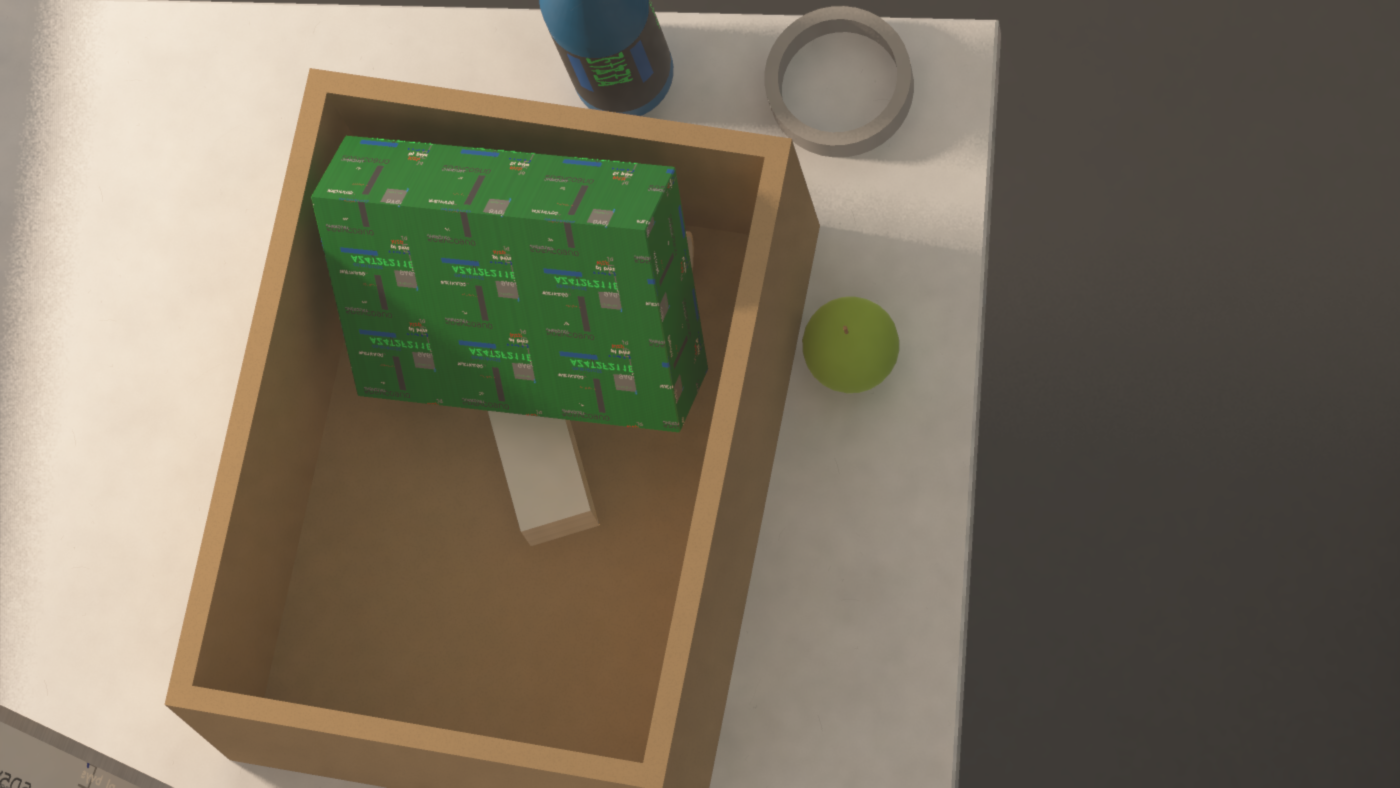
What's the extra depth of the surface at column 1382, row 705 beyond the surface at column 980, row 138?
0.71 m.
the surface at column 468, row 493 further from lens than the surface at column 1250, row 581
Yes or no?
No.
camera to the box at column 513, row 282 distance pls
2.68 m.
